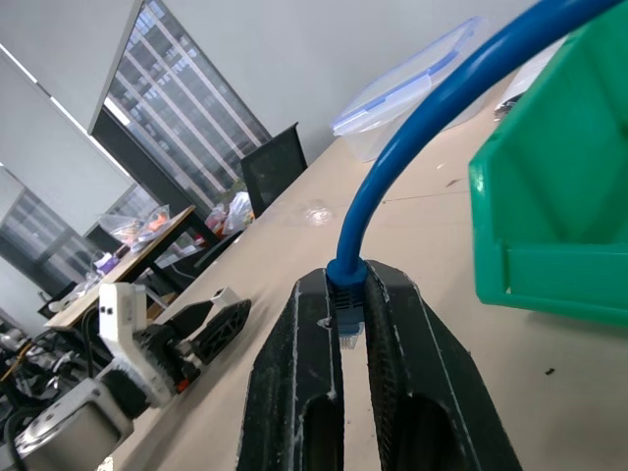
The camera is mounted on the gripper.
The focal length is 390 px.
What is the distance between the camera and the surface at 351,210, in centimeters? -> ~7.7 cm
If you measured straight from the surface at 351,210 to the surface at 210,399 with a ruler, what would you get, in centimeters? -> ~28.4 cm
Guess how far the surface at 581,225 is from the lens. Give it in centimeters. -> ~17.7 cm
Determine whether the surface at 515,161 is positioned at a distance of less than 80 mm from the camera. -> no
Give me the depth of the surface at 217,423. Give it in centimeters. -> ~27.8 cm
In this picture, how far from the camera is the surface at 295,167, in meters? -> ~0.946 m
